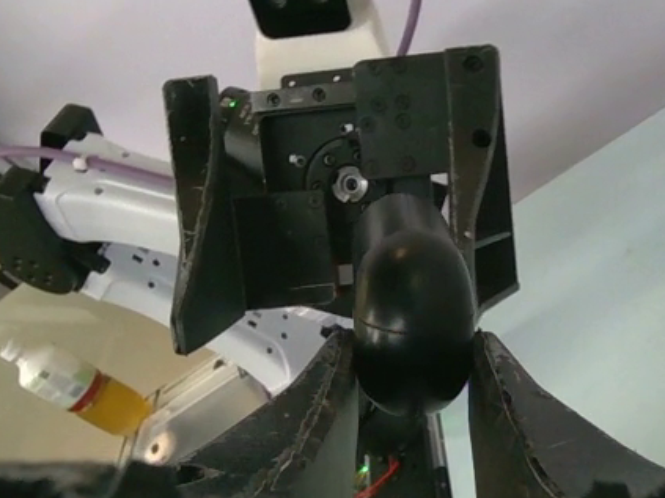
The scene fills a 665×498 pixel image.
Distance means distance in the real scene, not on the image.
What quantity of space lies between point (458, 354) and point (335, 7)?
0.205m

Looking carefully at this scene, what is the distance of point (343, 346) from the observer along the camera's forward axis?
5.12 inches

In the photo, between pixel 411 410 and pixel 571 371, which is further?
pixel 571 371

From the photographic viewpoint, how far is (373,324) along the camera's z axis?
12.7 centimetres

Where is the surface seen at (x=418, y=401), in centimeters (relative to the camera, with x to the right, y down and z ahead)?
(1.7, 2.9, 12.8)

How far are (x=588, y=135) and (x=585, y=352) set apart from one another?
1.112 ft

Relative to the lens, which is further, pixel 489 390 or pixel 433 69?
pixel 433 69

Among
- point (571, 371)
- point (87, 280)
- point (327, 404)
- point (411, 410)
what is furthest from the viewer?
point (571, 371)

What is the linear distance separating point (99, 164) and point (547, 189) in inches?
19.77

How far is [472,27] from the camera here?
2.427 ft

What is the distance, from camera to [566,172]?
33.30 inches

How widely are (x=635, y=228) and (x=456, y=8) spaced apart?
1.002ft

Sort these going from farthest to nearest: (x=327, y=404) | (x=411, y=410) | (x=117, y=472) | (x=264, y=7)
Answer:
1. (x=264, y=7)
2. (x=411, y=410)
3. (x=327, y=404)
4. (x=117, y=472)

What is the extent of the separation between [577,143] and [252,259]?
0.643 meters

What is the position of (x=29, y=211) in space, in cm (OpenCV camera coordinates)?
(-19.7, -2.5, 47.3)

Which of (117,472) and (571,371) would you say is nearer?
(117,472)

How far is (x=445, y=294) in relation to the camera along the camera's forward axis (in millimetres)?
124

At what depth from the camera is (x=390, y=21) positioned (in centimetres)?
73.7

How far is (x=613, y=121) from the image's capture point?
2.622 ft

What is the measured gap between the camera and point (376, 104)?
282mm

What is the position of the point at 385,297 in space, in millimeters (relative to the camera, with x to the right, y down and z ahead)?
(10, 9, 125)

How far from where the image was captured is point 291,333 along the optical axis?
0.595 metres

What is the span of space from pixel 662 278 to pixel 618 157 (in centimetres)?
19.5
